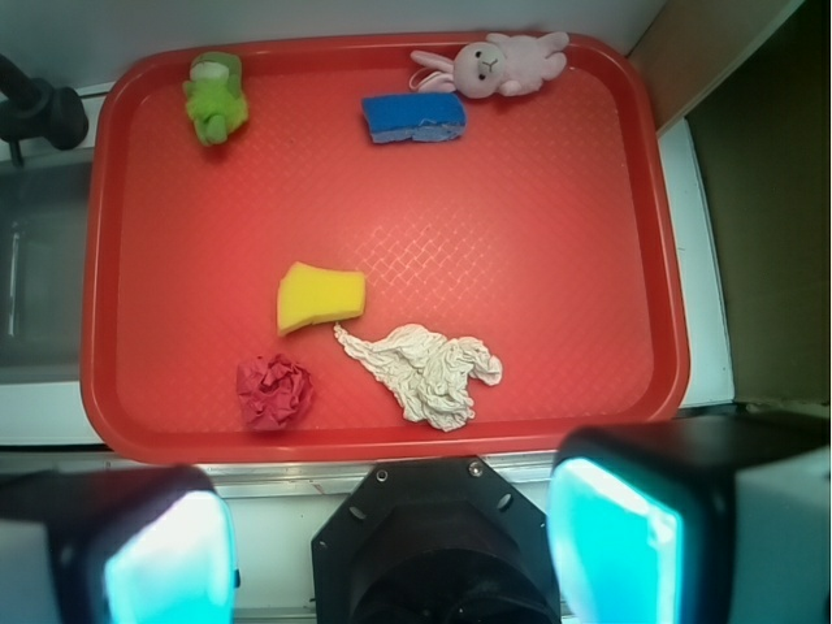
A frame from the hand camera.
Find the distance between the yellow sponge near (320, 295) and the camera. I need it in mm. 266
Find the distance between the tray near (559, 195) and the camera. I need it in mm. 317
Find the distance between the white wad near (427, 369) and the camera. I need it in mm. 274
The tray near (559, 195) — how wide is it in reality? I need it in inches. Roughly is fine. 16
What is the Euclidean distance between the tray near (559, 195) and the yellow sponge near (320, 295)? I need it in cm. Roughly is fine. 19
